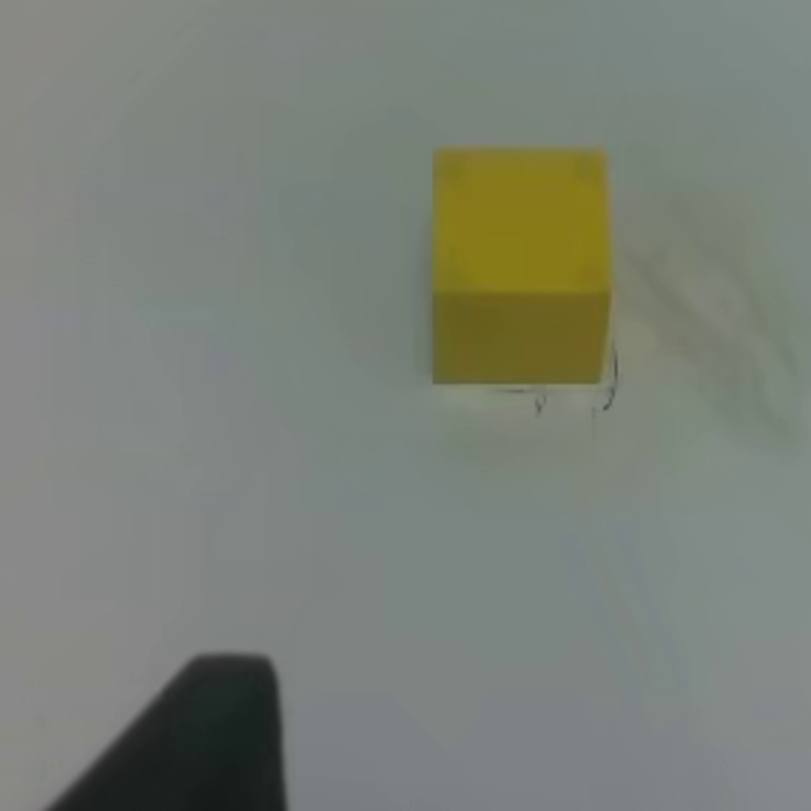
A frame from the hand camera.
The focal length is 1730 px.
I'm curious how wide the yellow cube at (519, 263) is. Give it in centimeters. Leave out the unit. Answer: 3.9
